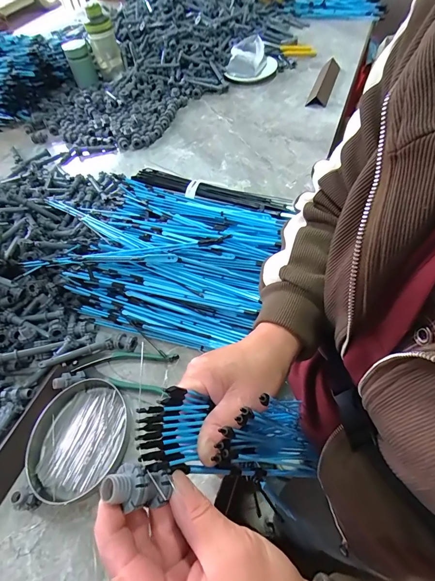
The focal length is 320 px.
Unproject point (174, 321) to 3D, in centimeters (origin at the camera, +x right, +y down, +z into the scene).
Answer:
(-6.2, 4.5, 47.2)

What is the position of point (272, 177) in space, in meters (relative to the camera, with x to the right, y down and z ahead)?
(0.117, -0.238, 0.686)

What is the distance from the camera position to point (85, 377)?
44.6cm

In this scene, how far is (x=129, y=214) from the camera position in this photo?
0.556m

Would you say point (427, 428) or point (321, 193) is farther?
point (321, 193)

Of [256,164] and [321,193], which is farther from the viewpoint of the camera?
[256,164]

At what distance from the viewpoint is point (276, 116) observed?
2.684 ft

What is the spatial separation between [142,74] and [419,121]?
939 mm

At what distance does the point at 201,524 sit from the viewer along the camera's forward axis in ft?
0.573

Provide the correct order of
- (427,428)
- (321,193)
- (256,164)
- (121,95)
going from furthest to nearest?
1. (121,95)
2. (256,164)
3. (321,193)
4. (427,428)

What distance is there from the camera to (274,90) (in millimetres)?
903

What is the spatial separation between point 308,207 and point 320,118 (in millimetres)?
611

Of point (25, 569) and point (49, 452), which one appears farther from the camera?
point (49, 452)

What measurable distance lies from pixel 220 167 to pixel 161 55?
469 mm

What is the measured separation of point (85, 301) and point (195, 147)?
0.465 metres

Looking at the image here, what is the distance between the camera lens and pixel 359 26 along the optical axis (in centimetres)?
112.3

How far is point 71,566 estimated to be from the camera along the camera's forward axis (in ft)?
1.113

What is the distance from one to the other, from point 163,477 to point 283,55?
1.182 meters

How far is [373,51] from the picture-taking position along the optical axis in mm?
1245

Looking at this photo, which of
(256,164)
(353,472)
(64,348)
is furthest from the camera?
(256,164)

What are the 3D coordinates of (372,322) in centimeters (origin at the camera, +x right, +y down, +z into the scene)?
(10.0, 2.1, 20.9)

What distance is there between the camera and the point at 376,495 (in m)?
0.268
